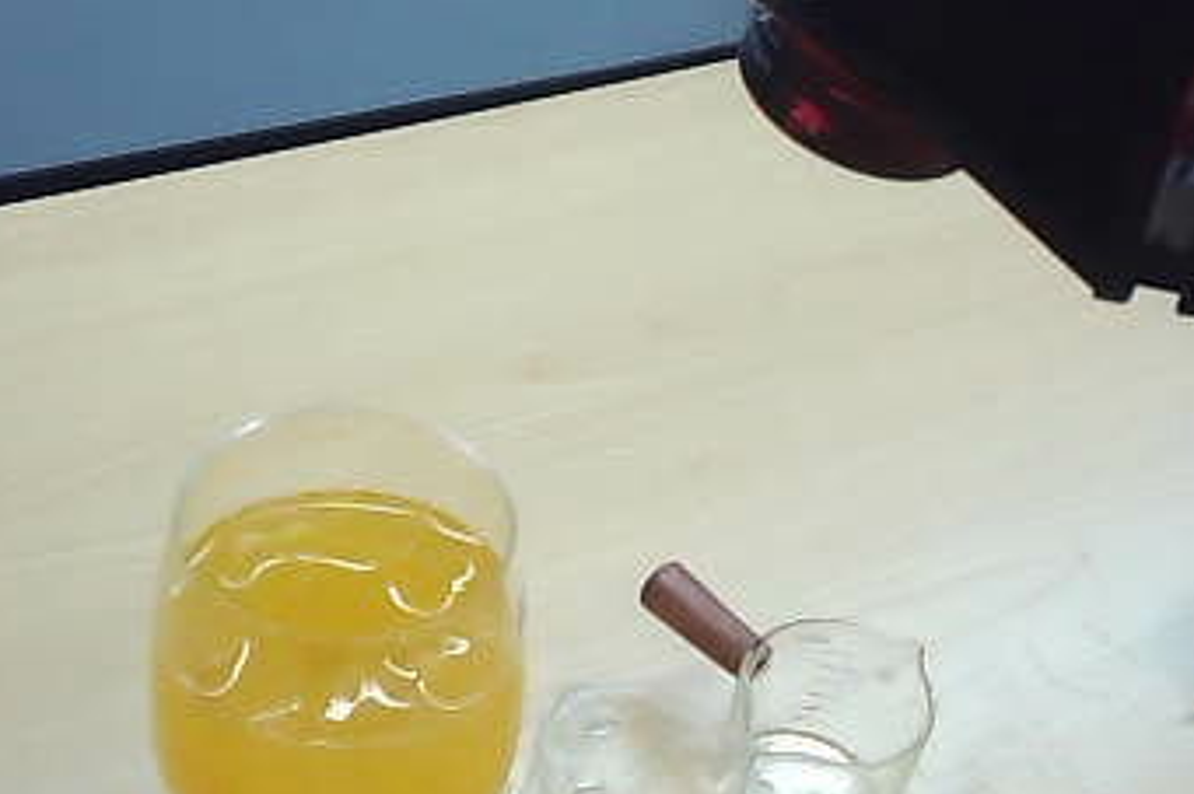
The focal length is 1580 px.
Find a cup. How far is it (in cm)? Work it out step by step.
Location: (838, 694)
Edge pixels: (745, 746), (924, 750)
Size in the image = sqrt((924 - 745)**2 + (750 - 746)**2) = 179 px
Actual size ~ 5.9 cm
Depth = focal length * actual size / size in the image = 1580 * 5.9 / 179 = 52.1 cm
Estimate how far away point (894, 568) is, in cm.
60.3
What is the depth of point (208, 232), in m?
0.708
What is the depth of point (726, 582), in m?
0.587
